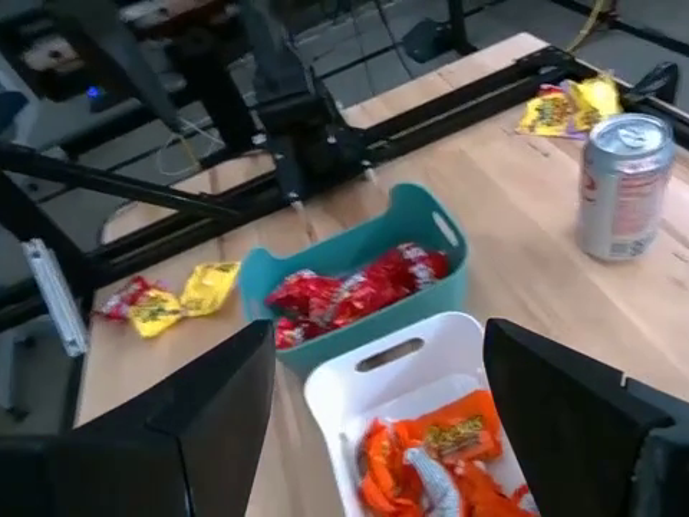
<question>For the spot at column 359, row 71 and the spot at column 17, row 152, which is farther from the camera?
1) the spot at column 17, row 152 2) the spot at column 359, row 71</question>
<answer>2)</answer>
<question>Estimate the real-world distance between the spot at column 468, row 384 and the spot at column 135, row 239.
1) 1027 mm 2) 2054 mm 3) 4109 mm 4) 513 mm</question>
<answer>4)</answer>
<question>Where along the depth axis is the spot at column 468, row 384, counting from the camera?
1) 388 mm 2) 130 mm 3) 670 mm 4) 224 mm</question>
<answer>1)</answer>
<question>Give me the direct distance from the spot at column 359, row 71 to the spot at column 302, row 392.
1) 1398 mm 2) 2508 mm 3) 4499 mm 4) 779 mm</question>
<answer>2)</answer>
